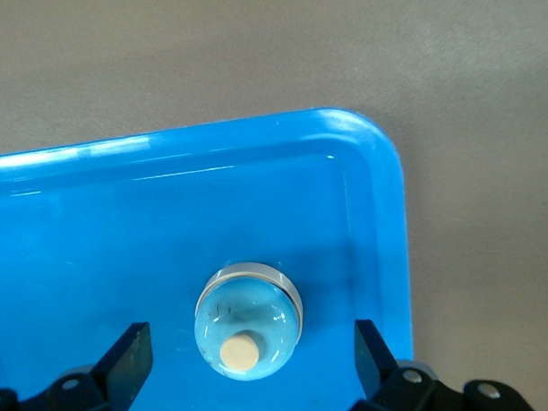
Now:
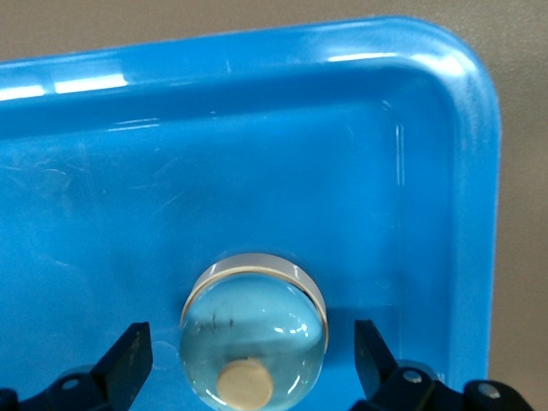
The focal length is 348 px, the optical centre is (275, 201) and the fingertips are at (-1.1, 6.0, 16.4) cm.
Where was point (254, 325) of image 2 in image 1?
[246, 313]
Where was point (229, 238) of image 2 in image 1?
[229, 251]
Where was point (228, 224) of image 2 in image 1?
[228, 241]
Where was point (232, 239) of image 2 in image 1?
[231, 252]
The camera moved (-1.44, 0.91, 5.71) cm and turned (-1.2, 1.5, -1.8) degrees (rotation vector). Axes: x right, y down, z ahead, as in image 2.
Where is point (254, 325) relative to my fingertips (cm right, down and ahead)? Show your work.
Match in image 1: (246, 313)
Lens distortion: small
Without the rotation = (246, 313) rotated by (1.2, -1.5, 1.8) degrees = (234, 304)
Disparity in y = 304 − 325 = -21 px
Pixels from centre = 304 − 201 = 103 px
Depth = (focal length × move down − pixels from centre × move ahead) ÷ disparity = (348 × 0.91 − 103 × 5.71) ÷ (-21) = (316.68 − 588.13) ÷ (-21) = -271.45 ÷ (-21) = 12.9 cm
Right of the camera = (x − centre x) × depth ÷ focal length = (254 − 275) × 12.9 ÷ 348 = -0.8 cm
Down from the camera = (y − centre y) × depth ÷ focal length = (325 − 201) × 12.9 ÷ 348 = 4.6 cm
From the fingertips = (right, down, depth) − fingertips = (-0.8, 4.6, 12.9) − (-1.1, 6.0, 16.4) = (0.3, -1.4, -3.5) cm
Between the fingers? maybe
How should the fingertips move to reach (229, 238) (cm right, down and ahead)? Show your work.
Match in image 1: (229, 251)
Lens distortion: small
Without the rotation = (229, 251) rotated by (1.2, -1.5, 1.8) degrees = (218, 242)
Disparity in x = 218 − 229 = -11 px
Pixels from centre = 218 − 275 = -57 px
Depth = (focal length × move right − pixels from centre × move ahead) ÷ disparity = (348 × (-1.44) − (-57) × 5.71) ÷ (-11) = (-501.12 − (-325.47)) ÷ (-11) = -175.65 ÷ (-11) = 16.0 cm
Right of the camera = (x − centre x) × depth ÷ focal length = (229 − 275) × 16.0 ÷ 348 = -2.1 cm
Down from the camera = (y − centre y) × depth ÷ focal length = (238 − 201) × 16.0 ÷ 348 = 1.7 cm
From the fingertips = (right, down, depth) − fingertips = (-2.1, 1.7, 16.0) − (-1.1, 6.0, 16.4) = (-1.0, -4.3, -0.4) cm
Between the fingers? no
